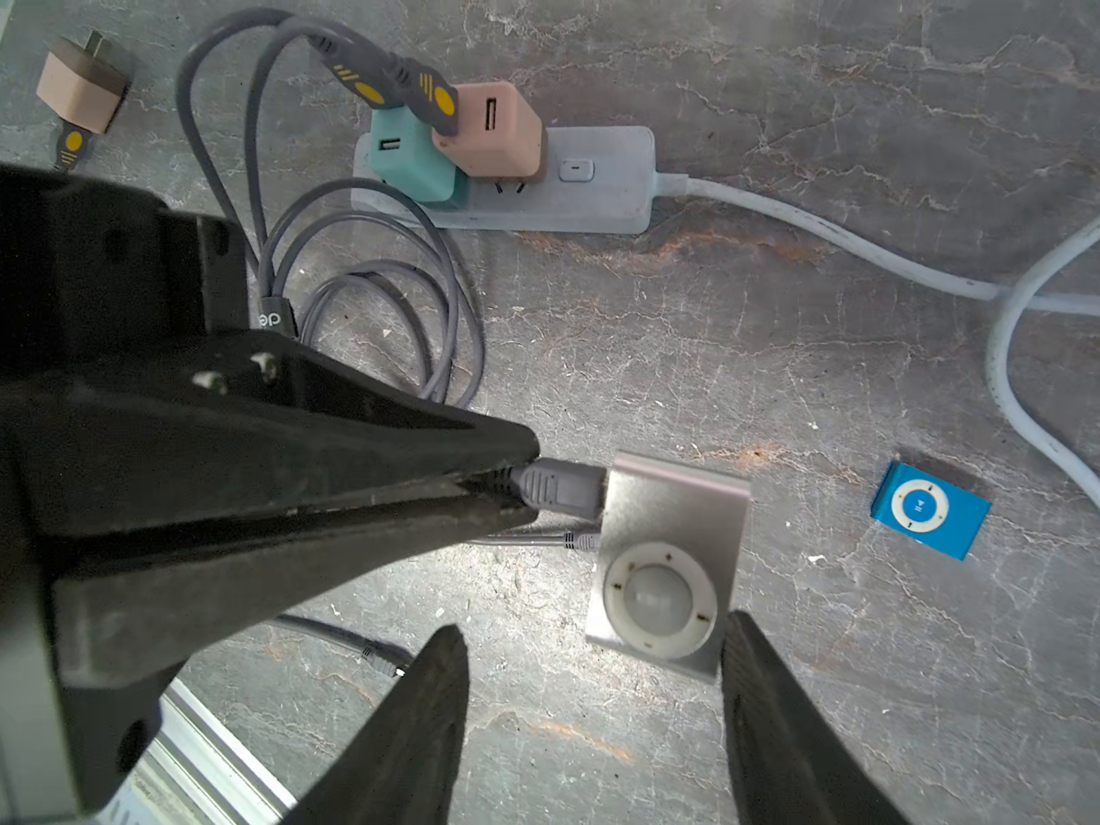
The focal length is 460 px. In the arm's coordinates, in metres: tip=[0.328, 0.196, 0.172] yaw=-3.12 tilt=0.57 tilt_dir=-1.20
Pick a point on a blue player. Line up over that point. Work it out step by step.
Blue player: at (930, 509)
Where the gripper would land: (591, 651)
Error right in the picture ≈ 0.128 m
Error up in the picture ≈ 0.013 m
Picture right, in the arm's axes = (cos(yaw), sin(yaw)) = (cos(-3.12), sin(-3.12)) = (-1.000, -0.022)
Picture up, in the arm's axes = (-sin(yaw), cos(yaw)) = (0.022, -1.000)
Move = error right · picture right + error up · picture up = 0.128 · (-1.000, -0.022) + 0.013 · (0.022, -1.000) = (-0.128, -0.016) m
New position = tip + move = (0.328, 0.196) + (-0.128, -0.016) = (0.200, 0.180) m
Distance to move = √((-0.128)² + (-0.016)²) = 0.129 m
Already lined up (within 0.02 m)? 0.129 ≥ 0.02, so no
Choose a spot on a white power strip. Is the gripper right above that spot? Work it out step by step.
White power strip: at (597, 179)
Where the gripper would land: (591, 651)
Error right in the picture ≈ -0.022 m
Error up in the picture ≈ 0.165 m
Picture right, in the arm's axes = (cos(yaw), sin(yaw)) = (cos(-3.12), sin(-3.12)) = (-1.000, -0.022)
Picture up, in the arm's axes = (-sin(yaw), cos(yaw)) = (0.022, -1.000)
Move = error right · picture right + error up · picture up = -0.022 · (-1.000, -0.022) + 0.165 · (0.022, -1.000) = (0.026, -0.165) m
New position = tip + move = (0.328, 0.196) + (0.026, -0.165) = (0.354, 0.031) m
Distance to move = √(0.026² + (-0.165)²) = 0.167 m
Lined up (within 0.02 m)? 0.167 ≥ 0.02, so no
